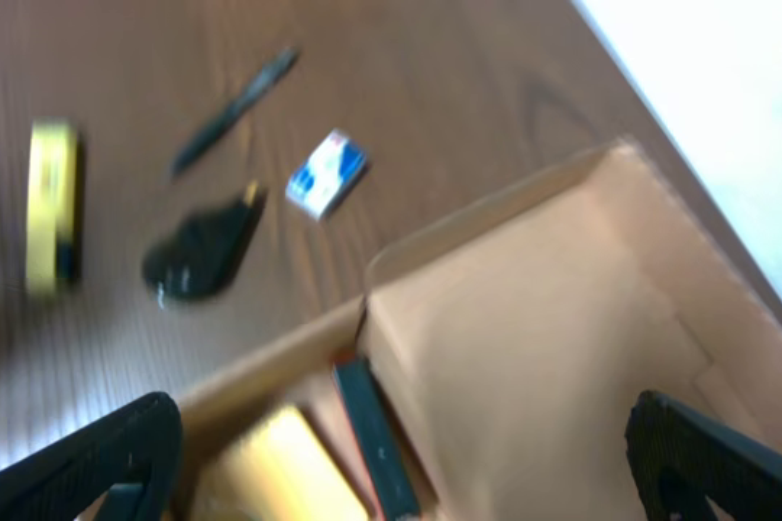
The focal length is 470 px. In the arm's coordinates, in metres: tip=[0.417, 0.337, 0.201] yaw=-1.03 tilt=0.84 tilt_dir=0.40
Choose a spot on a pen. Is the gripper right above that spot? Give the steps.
Pen: at (277, 67)
Spot straight below the gripper: (344, 447)
Error right in the picture ≈ -0.067 m
Error up in the picture ≈ 0.276 m
Picture right, in the arm's axes = (cos(yaw), sin(yaw)) = (cos(-1.03), sin(-1.03)) = (0.515, -0.857)
Picture up, in the arm's axes = (-sin(yaw), cos(yaw)) = (0.857, 0.515)
Move = error right × picture right + error up × picture up = -0.067 × (0.515, -0.857) + 0.276 × (0.857, 0.515) = (0.202, 0.200) m
New position = tip + move = (0.417, 0.337) + (0.202, 0.200) = (0.619, 0.537) m
Length of the move = √(0.202² + 0.200²) = 0.284 m
Lined up (within 0.02 m)? 0.284 ≥ 0.02, so no
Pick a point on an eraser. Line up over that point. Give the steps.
Eraser: at (322, 181)
Spot straight below the gripper: (344, 447)
Error right in the picture ≈ -0.024 m
Error up in the picture ≈ 0.170 m
Picture right, in the arm's axes = (cos(yaw), sin(yaw)) = (cos(-1.03), sin(-1.03)) = (0.515, -0.857)
Picture up, in the arm's axes = (-sin(yaw), cos(yaw)) = (0.857, 0.515)
Move = error right × picture right + error up × picture up = -0.024 × (0.515, -0.857) + 0.170 × (0.857, 0.515) = (0.133, 0.108) m
New position = tip + move = (0.417, 0.337) + (0.133, 0.108) = (0.550, 0.445) m
Length of the move = √(0.133² + 0.108²) = 0.171 m
Lined up before moving (within 0.02 m)? 0.171 ≥ 0.02, so no
